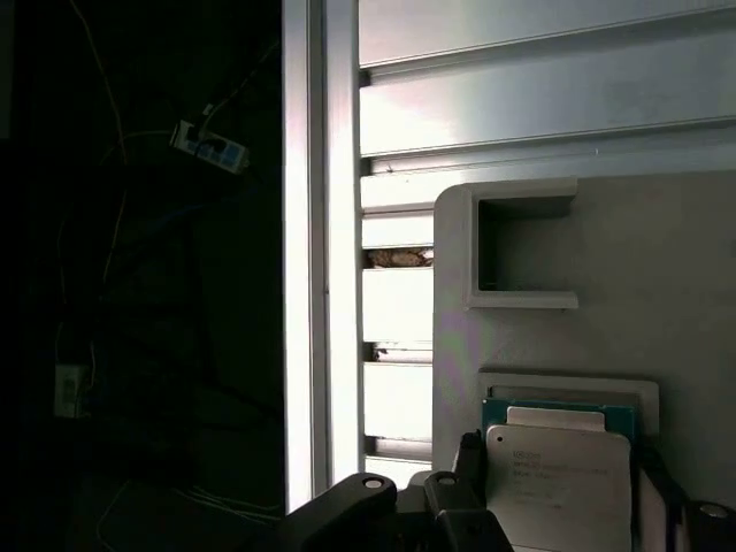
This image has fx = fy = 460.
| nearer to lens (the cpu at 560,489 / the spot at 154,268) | the cpu at 560,489 |
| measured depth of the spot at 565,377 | 16cm |
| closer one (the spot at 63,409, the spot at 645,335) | the spot at 645,335 |
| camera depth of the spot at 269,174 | 105cm |
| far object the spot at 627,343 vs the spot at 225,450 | the spot at 225,450 |
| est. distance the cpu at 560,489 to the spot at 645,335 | 6cm |
